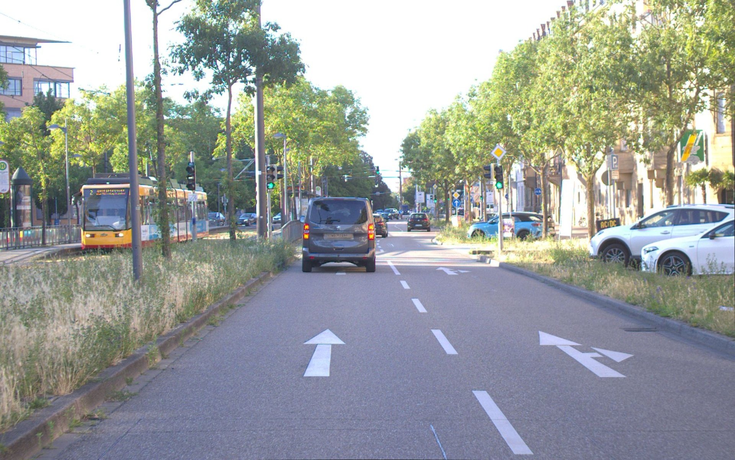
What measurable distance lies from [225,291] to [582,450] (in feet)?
39.6

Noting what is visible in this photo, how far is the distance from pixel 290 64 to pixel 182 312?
21691 mm

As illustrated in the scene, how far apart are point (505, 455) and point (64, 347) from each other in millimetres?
3908

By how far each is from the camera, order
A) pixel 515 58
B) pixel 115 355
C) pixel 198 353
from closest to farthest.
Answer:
pixel 115 355 → pixel 198 353 → pixel 515 58

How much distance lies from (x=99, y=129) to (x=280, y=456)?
2629 inches

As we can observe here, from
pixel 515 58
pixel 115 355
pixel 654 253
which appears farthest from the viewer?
pixel 515 58

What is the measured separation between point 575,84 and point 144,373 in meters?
36.9

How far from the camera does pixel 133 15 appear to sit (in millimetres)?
17728

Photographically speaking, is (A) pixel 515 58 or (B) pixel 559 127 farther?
(A) pixel 515 58

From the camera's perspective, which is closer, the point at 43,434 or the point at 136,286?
the point at 43,434

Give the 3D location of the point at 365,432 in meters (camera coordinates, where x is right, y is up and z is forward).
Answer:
(0.00, -1.42, 9.08)

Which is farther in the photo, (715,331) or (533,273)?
(533,273)

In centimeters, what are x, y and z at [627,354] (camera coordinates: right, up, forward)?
(287, -140, 1436)

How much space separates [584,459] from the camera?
26.7 feet

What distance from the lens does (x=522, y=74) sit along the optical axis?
5909cm

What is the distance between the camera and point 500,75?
71676mm

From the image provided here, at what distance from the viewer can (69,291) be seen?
15283 mm

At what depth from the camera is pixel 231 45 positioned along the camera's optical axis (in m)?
36.3

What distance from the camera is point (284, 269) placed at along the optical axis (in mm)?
30514

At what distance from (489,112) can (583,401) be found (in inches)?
2058

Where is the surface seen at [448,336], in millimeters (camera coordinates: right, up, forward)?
(1026, -1359, 16118)

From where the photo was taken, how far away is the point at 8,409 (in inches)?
333

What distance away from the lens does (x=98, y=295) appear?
1533cm
